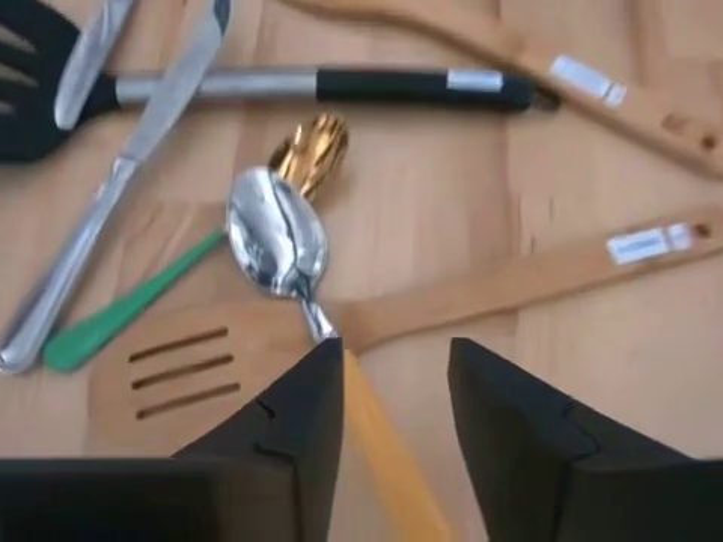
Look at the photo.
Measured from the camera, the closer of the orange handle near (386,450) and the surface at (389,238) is the orange handle near (386,450).
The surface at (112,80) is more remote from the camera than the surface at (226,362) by 4 cm.
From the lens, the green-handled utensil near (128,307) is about 22 cm away.
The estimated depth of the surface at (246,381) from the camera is 21 cm.
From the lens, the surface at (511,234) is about 24 cm away.
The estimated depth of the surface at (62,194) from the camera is 24 cm.
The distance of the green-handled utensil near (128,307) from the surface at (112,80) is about 12 cm.
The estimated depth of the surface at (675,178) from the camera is 25 cm.
